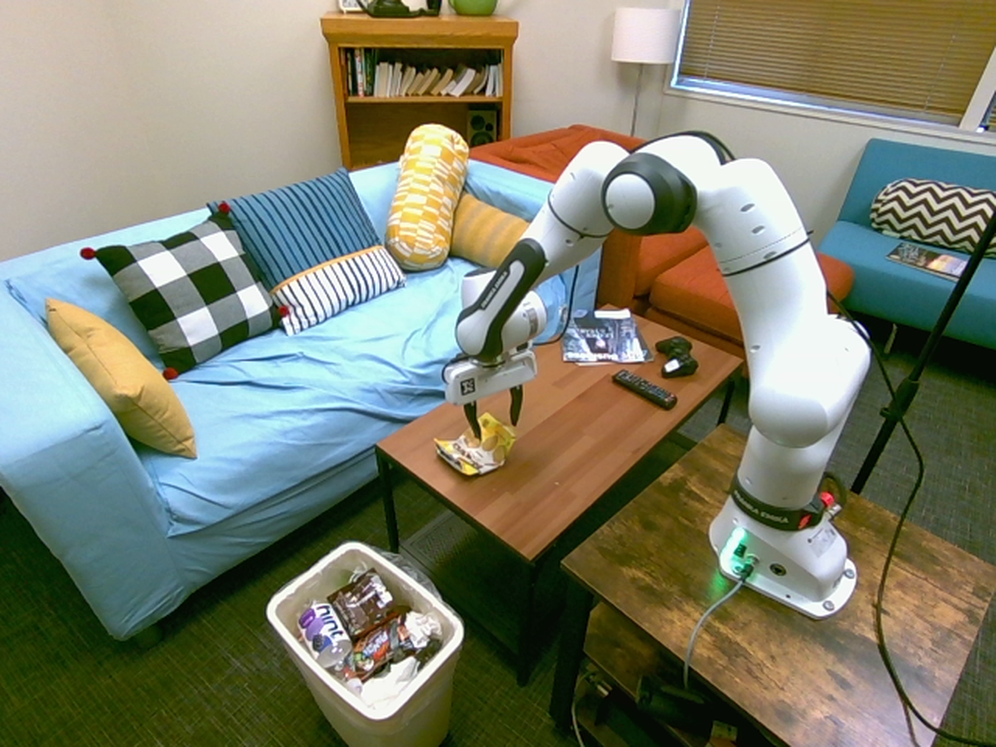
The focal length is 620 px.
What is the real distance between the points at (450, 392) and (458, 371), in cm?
4.7
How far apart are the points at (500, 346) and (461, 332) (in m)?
0.072
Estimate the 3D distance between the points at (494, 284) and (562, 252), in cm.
12.5
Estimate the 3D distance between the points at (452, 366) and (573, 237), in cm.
39.1
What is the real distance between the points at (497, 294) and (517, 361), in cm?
28.6
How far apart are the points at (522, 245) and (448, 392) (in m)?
0.378
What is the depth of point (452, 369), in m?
1.197
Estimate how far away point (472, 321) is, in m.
1.040
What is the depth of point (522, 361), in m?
1.263
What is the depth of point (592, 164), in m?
0.854
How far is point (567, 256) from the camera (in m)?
0.939
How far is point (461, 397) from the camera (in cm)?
121.2
